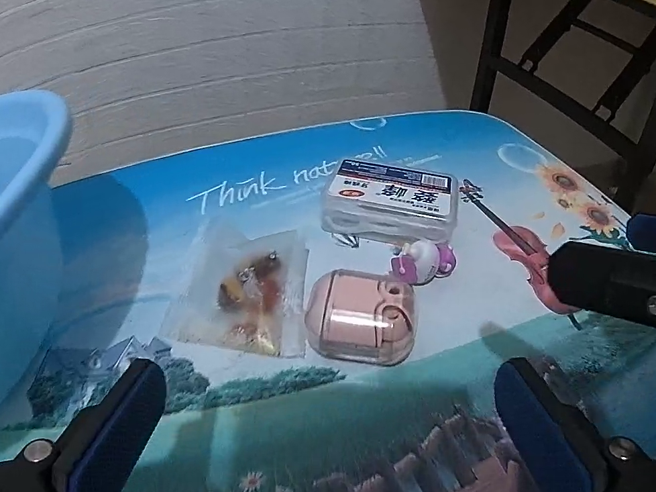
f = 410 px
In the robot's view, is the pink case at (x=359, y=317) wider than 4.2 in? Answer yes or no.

no

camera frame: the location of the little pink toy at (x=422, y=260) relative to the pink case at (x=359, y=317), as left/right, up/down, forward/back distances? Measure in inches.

right 1.3 in; up 0.9 in; forward 1.4 in

